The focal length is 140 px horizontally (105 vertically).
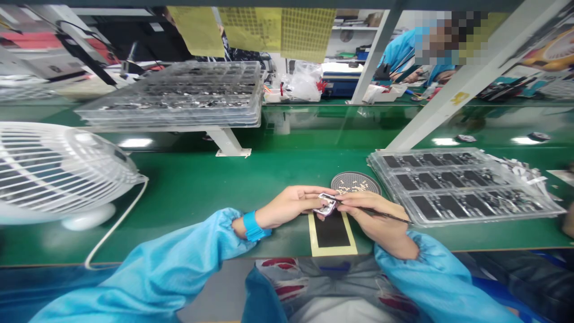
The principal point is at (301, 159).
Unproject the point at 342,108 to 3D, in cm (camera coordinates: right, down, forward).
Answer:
(22.5, -37.3, 76.2)

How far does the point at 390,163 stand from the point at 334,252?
11.95 inches

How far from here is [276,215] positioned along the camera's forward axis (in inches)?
8.52

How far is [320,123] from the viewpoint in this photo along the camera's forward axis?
0.879 metres

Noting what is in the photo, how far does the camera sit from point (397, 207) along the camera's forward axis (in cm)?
21.2

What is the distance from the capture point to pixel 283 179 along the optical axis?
0.369 meters

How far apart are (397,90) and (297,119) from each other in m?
0.539

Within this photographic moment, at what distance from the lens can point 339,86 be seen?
70.0 centimetres

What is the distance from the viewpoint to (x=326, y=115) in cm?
82.3

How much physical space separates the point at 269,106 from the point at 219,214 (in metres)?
0.681

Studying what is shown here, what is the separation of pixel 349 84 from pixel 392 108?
404 millimetres

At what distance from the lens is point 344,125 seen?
0.846m

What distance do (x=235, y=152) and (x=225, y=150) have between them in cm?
2.7

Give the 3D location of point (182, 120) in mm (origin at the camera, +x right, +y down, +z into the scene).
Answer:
(-232, -103, 271)

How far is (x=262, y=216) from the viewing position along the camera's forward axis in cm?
21.8

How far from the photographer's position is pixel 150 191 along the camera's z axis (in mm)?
350

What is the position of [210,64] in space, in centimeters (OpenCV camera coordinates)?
(-32.4, -45.1, 49.5)

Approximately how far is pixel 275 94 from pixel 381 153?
579 millimetres
